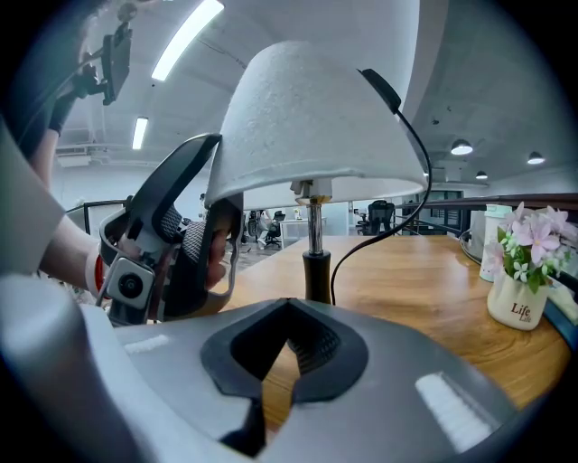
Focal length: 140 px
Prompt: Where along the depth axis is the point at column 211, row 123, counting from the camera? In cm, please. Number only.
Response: 293.2

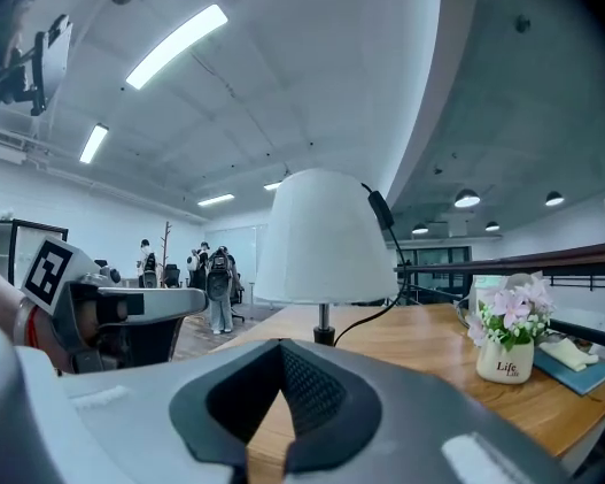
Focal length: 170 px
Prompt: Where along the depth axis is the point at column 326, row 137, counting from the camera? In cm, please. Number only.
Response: 335.8

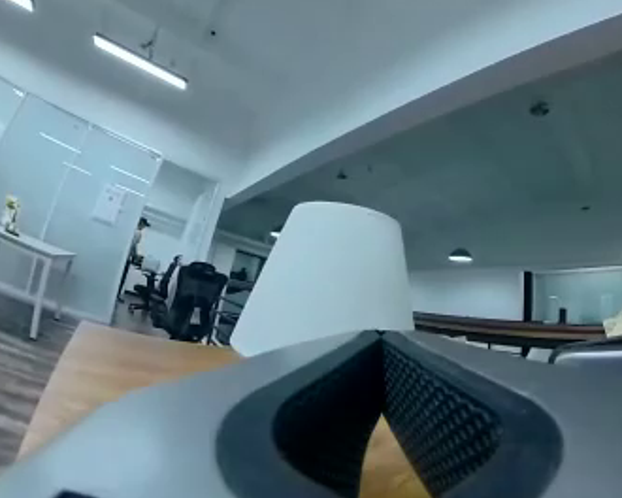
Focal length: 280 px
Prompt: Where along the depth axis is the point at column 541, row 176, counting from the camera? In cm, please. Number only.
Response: 308.1

